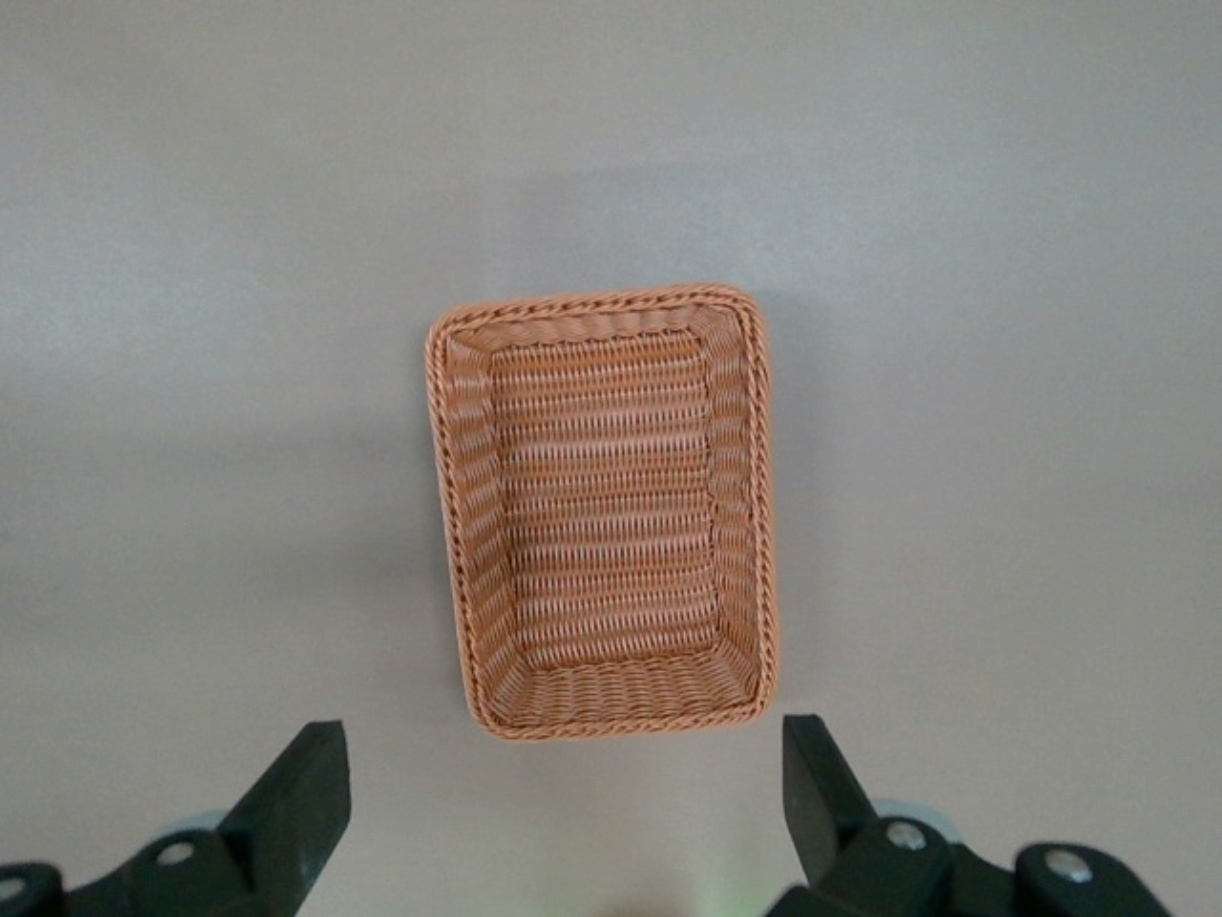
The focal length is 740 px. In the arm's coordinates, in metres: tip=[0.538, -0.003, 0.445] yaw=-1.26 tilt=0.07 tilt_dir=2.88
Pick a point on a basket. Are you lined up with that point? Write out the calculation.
Basket: pixel (600, 421)
Spot straight below the gripper: (617, 439)
Offset right in the image: about -0.013 m
Offset up in the image: about 0.016 m
Image right, in the arm's axes = (cos(yaw), sin(yaw)) = (cos(-1.26), sin(-1.26)) = (0.306, -0.952)
Image up, in the arm's axes = (-sin(yaw), cos(yaw)) = (0.952, 0.306)
Move = offset right * image right + offset up * image up = -0.013 * (0.306, -0.952) + 0.016 * (0.952, 0.306) = (0.011, 0.017) m
New position = tip + move = (0.538, -0.003) + (0.011, 0.017) = (0.549, 0.014) m
Length of the move = sqrt(0.011^2 + 0.017^2) = 0.02025 m
Lined up (within 0.02 m)? 0.02025 >= 0.02, so no
